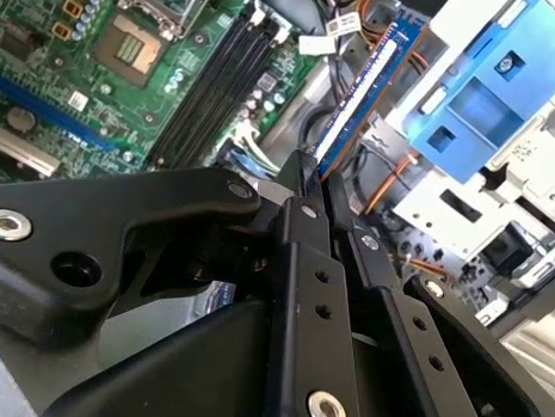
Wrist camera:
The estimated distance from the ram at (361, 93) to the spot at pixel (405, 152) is 212 mm.
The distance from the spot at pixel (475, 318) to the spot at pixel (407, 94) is 136 mm.
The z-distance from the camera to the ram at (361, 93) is 145 mm.
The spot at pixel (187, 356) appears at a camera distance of 70 mm.
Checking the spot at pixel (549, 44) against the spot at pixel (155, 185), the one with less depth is the spot at pixel (155, 185).
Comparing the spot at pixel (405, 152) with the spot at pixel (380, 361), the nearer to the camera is the spot at pixel (380, 361).
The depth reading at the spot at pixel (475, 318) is 111 mm.
